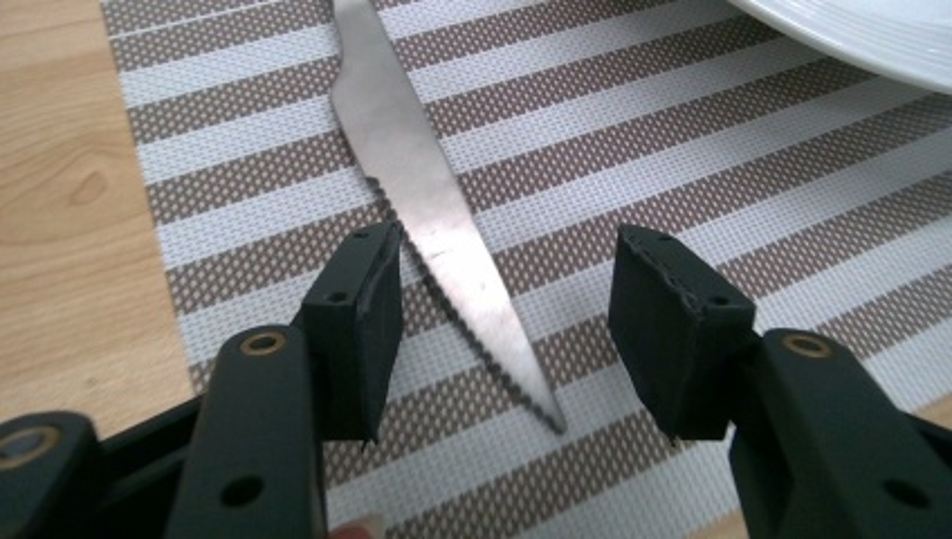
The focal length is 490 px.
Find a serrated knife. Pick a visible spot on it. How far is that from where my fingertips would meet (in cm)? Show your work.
Where the fingertips would meet: pixel (519, 278), depth ≈ 11.2 cm
Serrated knife: pixel (378, 106), depth ≈ 12.5 cm
Ahead = object depth − fingertip depth = 12.5 − 11.2 = 1.3 cm
Right of the fingertips ≈ -3.5 cm
Down from the fingertips ≈ -4.4 cm
Straight-line distance = √(ahead² + right² + down²) = √(1.3² + (-3.5)² + (-4.4)²) = 5.8 cm
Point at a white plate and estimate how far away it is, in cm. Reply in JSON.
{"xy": [883, 34], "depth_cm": 10.7}
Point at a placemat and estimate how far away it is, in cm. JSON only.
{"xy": [636, 111], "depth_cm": 13.4}
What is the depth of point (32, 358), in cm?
10.1
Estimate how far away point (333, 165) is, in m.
0.120
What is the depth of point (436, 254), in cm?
11.3
